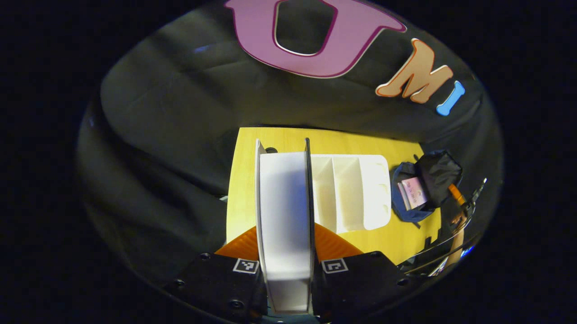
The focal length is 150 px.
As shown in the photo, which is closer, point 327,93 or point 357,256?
point 357,256

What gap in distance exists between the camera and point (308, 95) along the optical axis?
36.0 centimetres

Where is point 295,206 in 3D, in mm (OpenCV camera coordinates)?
(5, 35, 104)

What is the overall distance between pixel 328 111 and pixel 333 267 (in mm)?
475

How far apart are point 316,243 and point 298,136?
1.672 ft

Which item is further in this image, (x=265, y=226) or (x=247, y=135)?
(x=247, y=135)

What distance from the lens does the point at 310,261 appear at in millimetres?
86

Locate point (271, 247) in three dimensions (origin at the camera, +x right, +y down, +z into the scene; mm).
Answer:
(-14, 71, 92)

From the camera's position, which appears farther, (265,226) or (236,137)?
(236,137)

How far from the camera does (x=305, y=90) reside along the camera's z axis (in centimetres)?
33.6

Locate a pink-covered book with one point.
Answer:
(414,191)

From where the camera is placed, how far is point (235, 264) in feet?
0.209

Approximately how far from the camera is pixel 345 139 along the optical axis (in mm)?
605

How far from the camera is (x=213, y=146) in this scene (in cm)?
50.0

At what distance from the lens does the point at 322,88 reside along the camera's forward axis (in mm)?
329

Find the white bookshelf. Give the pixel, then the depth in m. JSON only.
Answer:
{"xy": [355, 194], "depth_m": 0.364}

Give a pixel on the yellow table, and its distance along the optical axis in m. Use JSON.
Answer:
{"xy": [239, 180], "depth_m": 0.457}

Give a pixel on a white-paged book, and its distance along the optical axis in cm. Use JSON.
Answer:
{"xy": [284, 224], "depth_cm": 9.9}

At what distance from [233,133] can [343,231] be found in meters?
0.563

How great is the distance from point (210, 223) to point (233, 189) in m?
0.455

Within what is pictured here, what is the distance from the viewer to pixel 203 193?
65.0 centimetres
